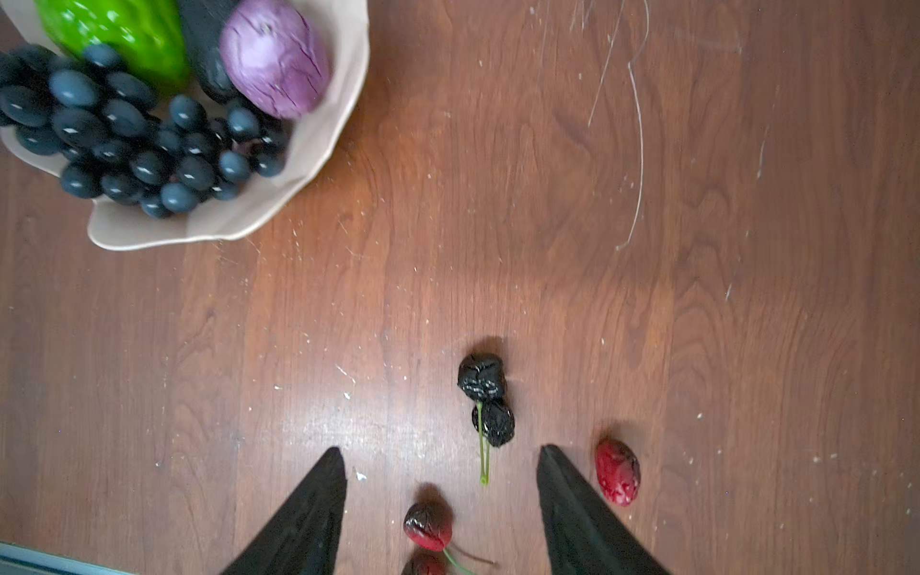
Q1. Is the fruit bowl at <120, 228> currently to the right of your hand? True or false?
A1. False.

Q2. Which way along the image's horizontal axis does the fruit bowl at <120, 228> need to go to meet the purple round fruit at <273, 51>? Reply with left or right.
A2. Right.

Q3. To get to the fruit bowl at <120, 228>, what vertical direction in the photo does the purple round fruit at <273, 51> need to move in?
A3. Down.

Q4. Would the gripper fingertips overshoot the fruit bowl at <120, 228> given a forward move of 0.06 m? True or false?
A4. False.

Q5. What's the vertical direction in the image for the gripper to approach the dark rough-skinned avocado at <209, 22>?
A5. Up.

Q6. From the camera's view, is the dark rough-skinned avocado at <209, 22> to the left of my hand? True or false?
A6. True.

